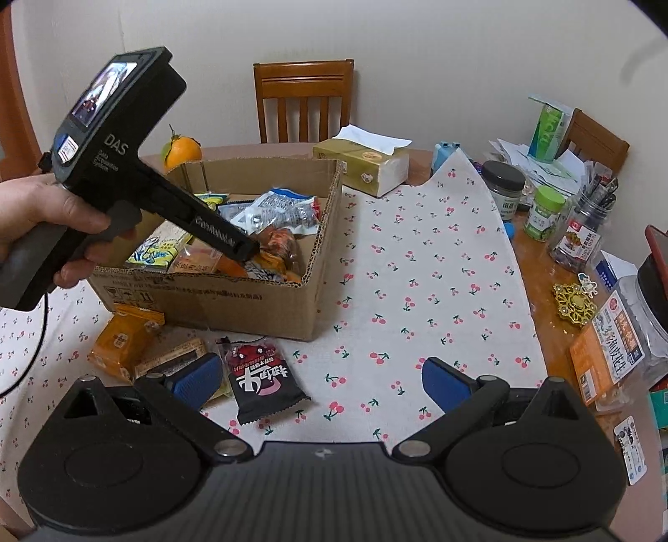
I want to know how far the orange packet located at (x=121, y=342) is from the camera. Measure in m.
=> About 0.252 metres.
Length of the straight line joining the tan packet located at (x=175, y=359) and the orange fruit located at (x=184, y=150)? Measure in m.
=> About 0.438 metres.
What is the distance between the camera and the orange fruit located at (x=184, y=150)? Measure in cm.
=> About 51.1 centimetres.
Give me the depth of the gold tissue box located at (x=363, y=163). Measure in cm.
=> About 43.2 centimetres.
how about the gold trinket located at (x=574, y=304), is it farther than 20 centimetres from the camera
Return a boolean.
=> True
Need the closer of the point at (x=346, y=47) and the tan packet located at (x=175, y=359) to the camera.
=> The tan packet located at (x=175, y=359).
